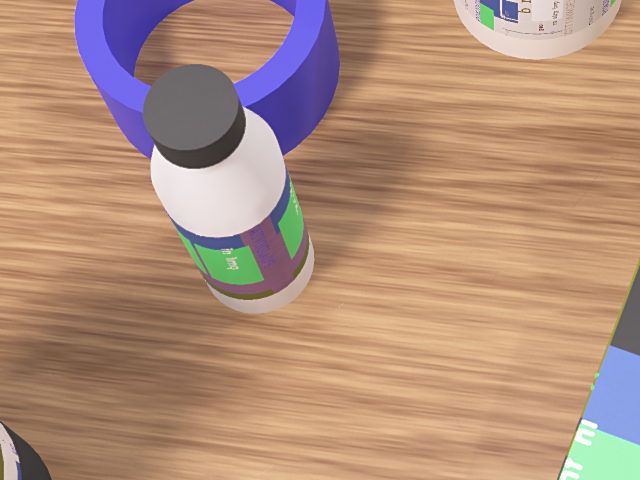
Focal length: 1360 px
Give the 3D distance separating point (298, 227) and point (305, 36). Answer in a sentence.
=> Measured in 3D, the distance from point (298, 227) to point (305, 36) is 8 cm.
Give the depth of point (304, 192) relative to the camera. Answer in a sentence.
=> Point (304, 192) appears at a camera distance of 54 cm.
I'm trying to tell which is farther from the camera, point (534, 3) or the bottle at (227, 190). Answer in a sentence.
=> Seen from the camera, of point (534, 3) and the bottle at (227, 190) the further one is point (534, 3).
How much distance separates the camera from point (205, 241)? Answer in a sentence.
=> Point (205, 241) has a depth from the camera of 46 cm.
What's the depth to point (526, 23)? Answer in a sentence.
=> Seen from the camera, point (526, 23) lies at a depth of 52 cm.
How far away from the viewer does point (305, 36) sit? Answer in a sentence.
=> Point (305, 36) sits 51 cm from the camera.
Estimate the camera's range to point (601, 392). Answer in a sentence.
=> From the viewpoint of this photo, point (601, 392) is 42 cm away.
